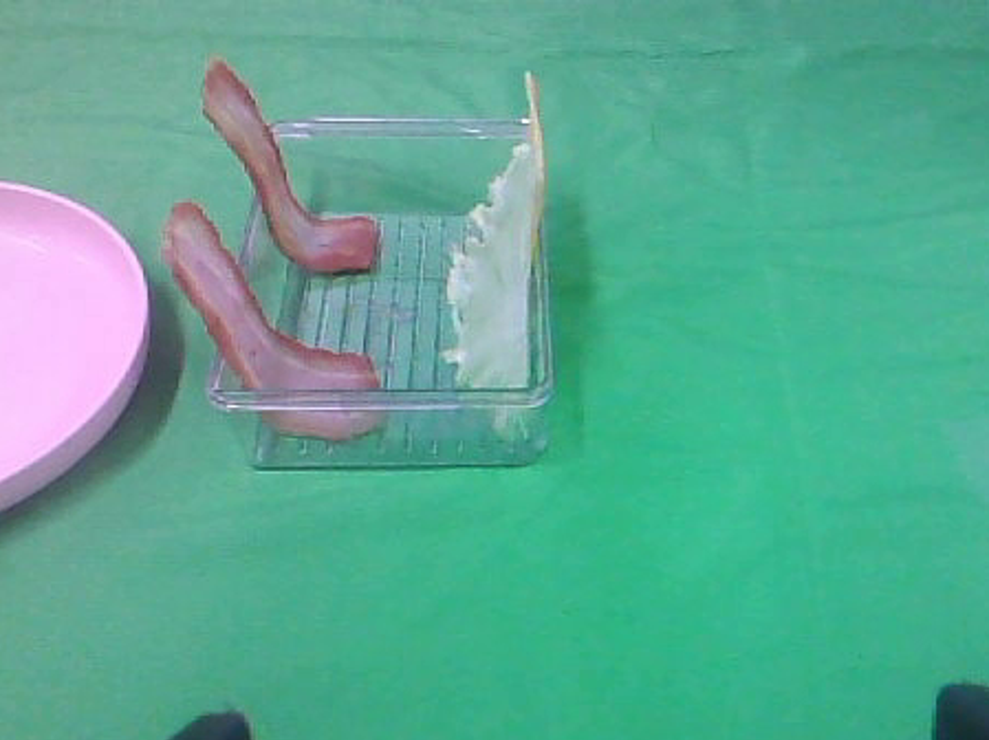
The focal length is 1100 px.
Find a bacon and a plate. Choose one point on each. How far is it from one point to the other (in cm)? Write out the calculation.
Bacon: at (322, 243), depth ≈ 53.3 cm
Plate: at (9, 287), depth ≈ 51.0 cm
Gap in the image plane ≈ 14.0 cm
Depth gap = 53.3 - 51.0 = 2.3 cm
Distance = √(gap in the image plane² + depth gap²) = √(14.0² + 2.3²) = 14.2 cm
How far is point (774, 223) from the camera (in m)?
0.58
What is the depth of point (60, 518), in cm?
43.6
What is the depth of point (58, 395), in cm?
46.9
